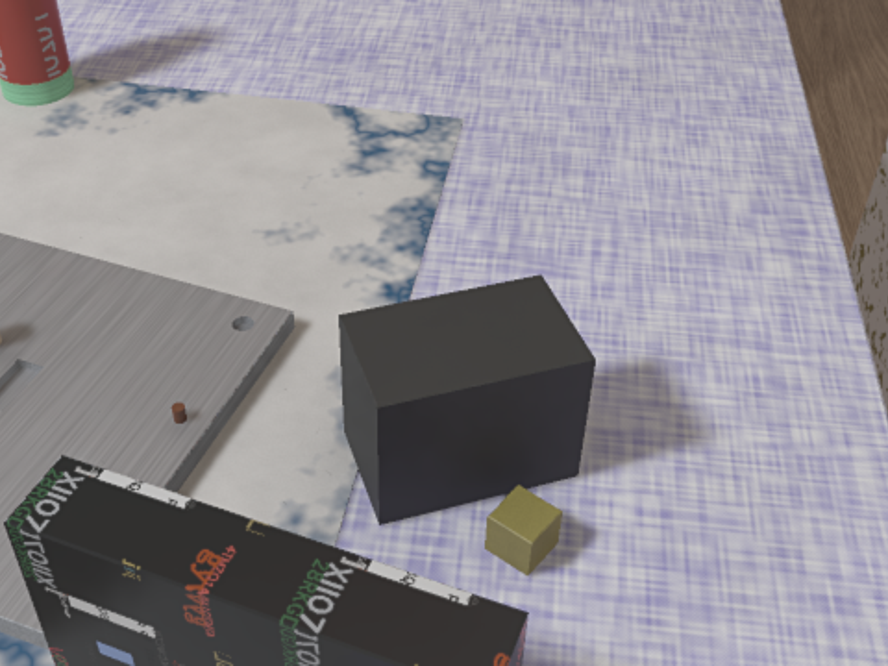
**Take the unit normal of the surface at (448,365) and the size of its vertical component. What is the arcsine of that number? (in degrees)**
90

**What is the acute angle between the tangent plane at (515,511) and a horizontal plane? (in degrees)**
0

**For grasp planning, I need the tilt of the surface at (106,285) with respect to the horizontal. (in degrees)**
0

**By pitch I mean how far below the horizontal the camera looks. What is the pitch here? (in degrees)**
42

